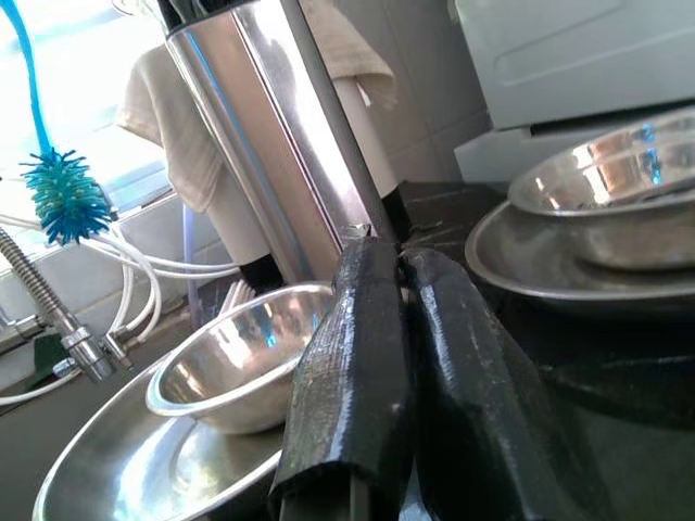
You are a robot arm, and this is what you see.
dist point (207, 253) to point (171, 216)?
Options: 294 millimeters | 179 millimeters | 66 millimeters | 109 millimeters
=> 66 millimeters
camera to point (671, 72) distance pls
Options: 655 millimeters | 307 millimeters
=> 307 millimeters
How far does the camera sit from point (207, 253)?
Options: 295 millimeters | 572 millimeters | 1109 millimeters | 2151 millimeters
=> 572 millimeters
Which of point (248, 289) or point (292, 90) is the shorter distance from the camera?
Options: point (292, 90) | point (248, 289)
=> point (292, 90)
What is the depth value of point (224, 417)?
Options: 221 millimeters | 380 millimeters
=> 221 millimeters
Can you estimate how far point (248, 289) is from point (224, 417)?
Options: 248 millimeters | 159 millimeters
=> 248 millimeters
